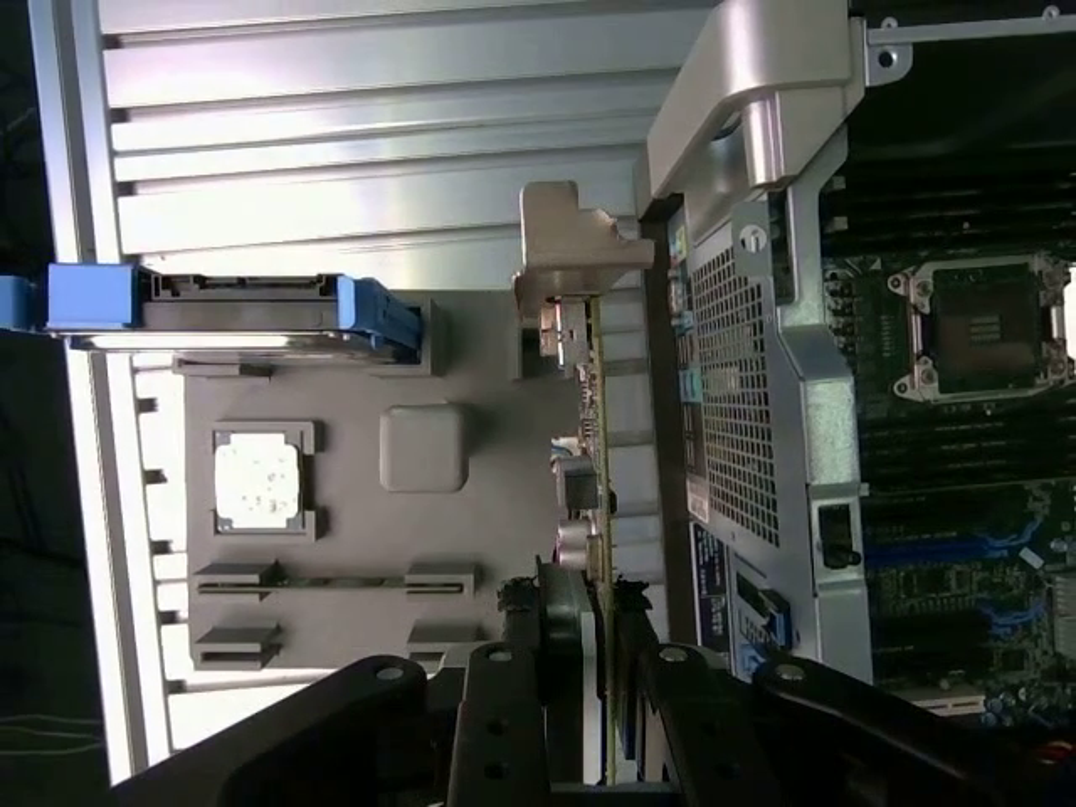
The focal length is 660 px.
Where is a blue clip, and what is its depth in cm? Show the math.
Position in the image: (91, 295)
Edges: (49, 297), (137, 297)
Apparent size = 137 - 49 = 88 px
Real size: about 2.7 cm
Distance = focal length * real size / apparent size = 660 * 2.7 / 88 = 20.3 cm
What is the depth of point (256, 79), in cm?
35.9
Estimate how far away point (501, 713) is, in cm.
8.9
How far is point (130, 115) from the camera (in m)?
0.36
